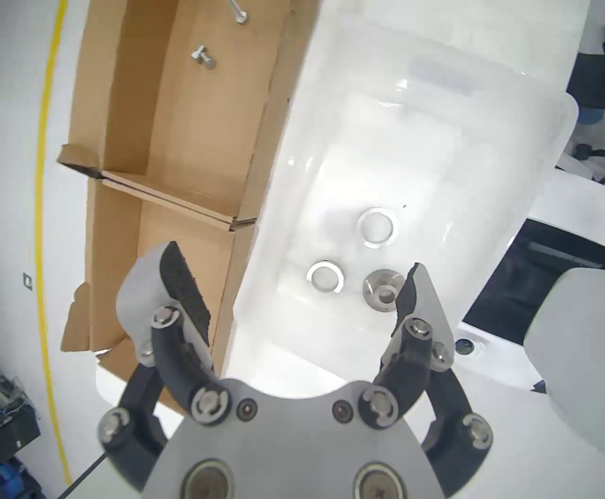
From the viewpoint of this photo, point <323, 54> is 256 millimetres away.
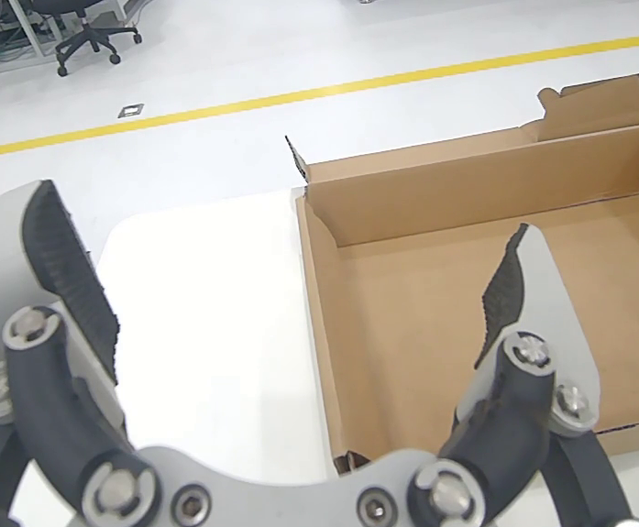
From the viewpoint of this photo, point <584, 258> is 370 millimetres away.
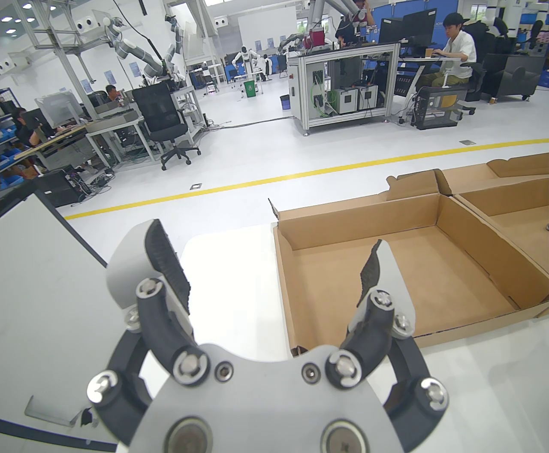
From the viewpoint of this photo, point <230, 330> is 314 millimetres away.
